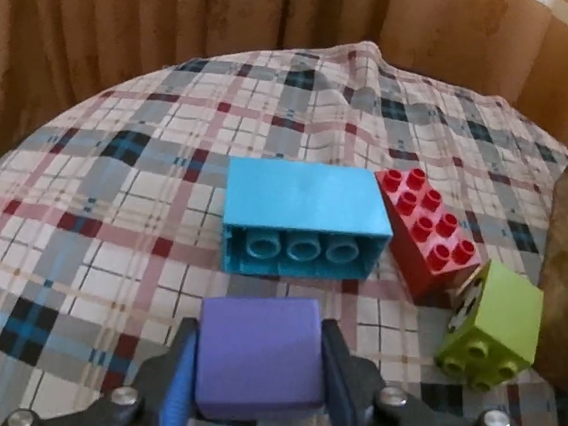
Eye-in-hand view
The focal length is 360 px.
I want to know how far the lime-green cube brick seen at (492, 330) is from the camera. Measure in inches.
In this image, the depth of the lime-green cube brick seen at (492, 330) is roughly 4.1 in.
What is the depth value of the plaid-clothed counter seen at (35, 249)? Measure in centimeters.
The camera is separated from the plaid-clothed counter seen at (35, 249) by 13.5 cm.
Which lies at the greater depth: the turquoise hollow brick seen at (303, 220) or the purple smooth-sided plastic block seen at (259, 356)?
From the camera's viewpoint, the farther of the turquoise hollow brick seen at (303, 220) and the purple smooth-sided plastic block seen at (259, 356) is the turquoise hollow brick.
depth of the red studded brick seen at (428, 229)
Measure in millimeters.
Looking through the camera, the red studded brick seen at (428, 229) is about 142 mm away.
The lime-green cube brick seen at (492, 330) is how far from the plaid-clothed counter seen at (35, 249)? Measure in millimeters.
The Euclidean distance from the plaid-clothed counter seen at (35, 249) to the lime-green cube brick seen at (492, 330) measures 185 mm.
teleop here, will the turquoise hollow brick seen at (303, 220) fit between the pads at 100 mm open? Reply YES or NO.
YES.
